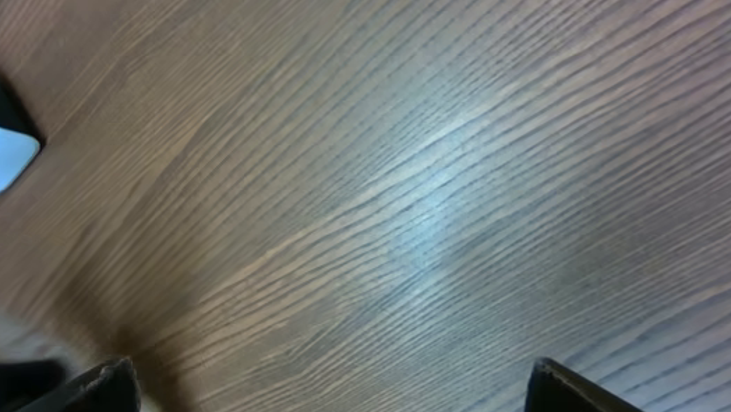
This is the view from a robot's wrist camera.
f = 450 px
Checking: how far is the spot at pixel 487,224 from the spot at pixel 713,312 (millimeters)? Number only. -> 131
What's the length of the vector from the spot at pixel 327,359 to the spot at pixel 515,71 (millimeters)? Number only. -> 238
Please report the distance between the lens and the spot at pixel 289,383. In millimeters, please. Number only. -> 344
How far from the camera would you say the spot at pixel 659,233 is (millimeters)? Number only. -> 276
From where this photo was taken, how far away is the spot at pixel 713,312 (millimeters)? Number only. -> 269
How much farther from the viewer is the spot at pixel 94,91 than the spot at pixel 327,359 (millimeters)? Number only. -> 63
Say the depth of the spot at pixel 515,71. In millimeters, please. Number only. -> 298
